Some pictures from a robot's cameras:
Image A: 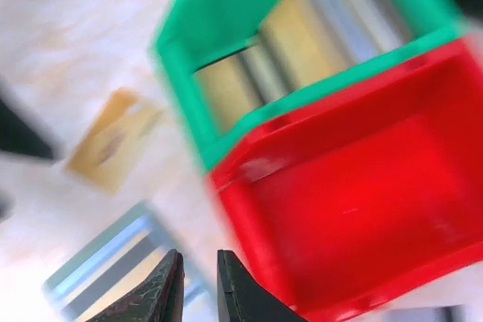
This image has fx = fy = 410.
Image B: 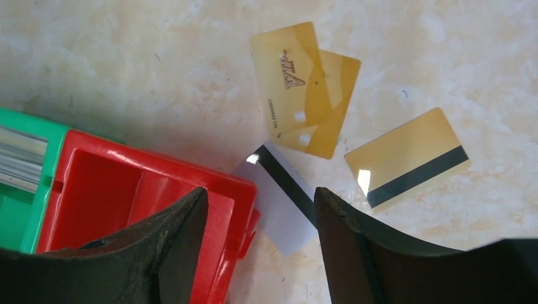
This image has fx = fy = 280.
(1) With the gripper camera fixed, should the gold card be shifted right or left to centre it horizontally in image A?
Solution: right
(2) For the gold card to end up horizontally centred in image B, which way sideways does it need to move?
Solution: left
